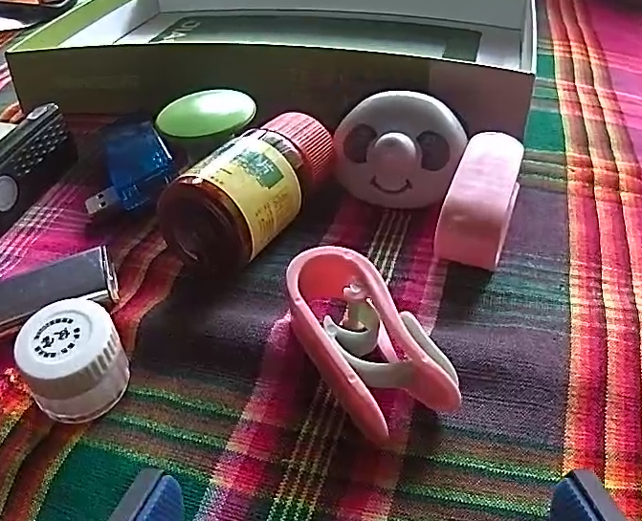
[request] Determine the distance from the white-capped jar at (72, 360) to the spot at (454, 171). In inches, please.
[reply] roughly 5 inches
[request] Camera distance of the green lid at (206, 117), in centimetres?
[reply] roughly 19 centimetres
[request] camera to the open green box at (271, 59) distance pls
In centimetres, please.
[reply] roughly 22 centimetres
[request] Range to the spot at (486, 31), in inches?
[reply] roughly 12 inches
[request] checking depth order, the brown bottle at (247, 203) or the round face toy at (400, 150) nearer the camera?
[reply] the brown bottle
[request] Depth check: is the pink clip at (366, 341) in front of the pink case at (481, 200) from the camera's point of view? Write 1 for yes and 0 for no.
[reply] 1
